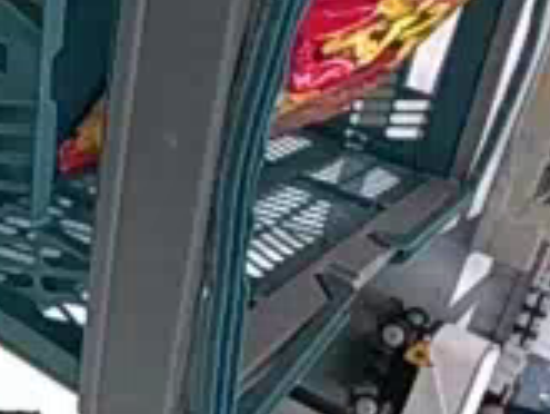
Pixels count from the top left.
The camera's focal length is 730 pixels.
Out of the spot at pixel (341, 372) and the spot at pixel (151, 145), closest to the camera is the spot at pixel (151, 145).
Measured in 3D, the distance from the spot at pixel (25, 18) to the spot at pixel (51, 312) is 0.094 metres.
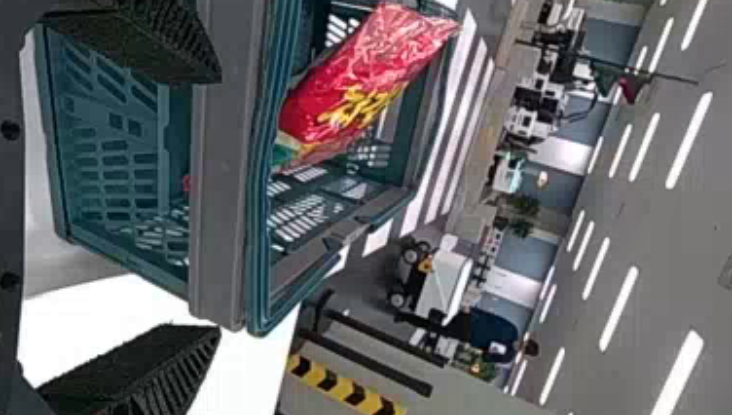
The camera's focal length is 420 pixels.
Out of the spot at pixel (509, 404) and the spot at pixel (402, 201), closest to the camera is the spot at pixel (402, 201).
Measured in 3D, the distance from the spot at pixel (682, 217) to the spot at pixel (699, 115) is 1.476 metres.
